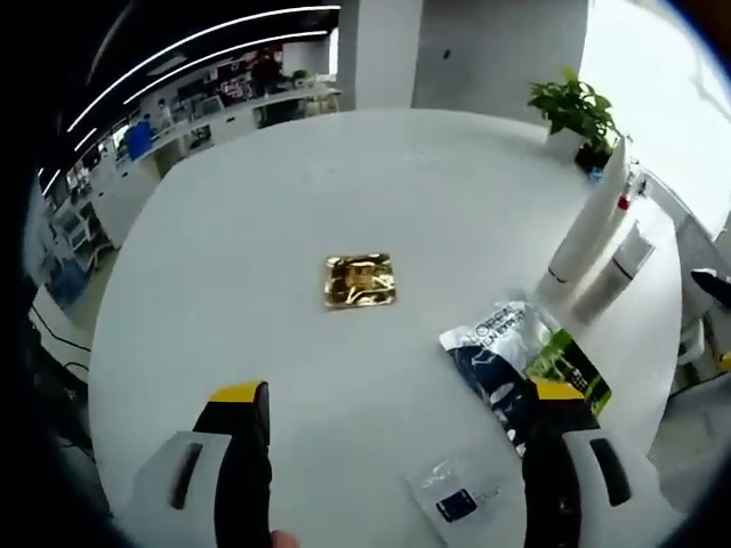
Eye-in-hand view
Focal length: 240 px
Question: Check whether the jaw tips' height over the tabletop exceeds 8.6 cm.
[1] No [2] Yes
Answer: 1

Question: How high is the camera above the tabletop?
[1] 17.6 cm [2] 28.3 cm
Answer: 1

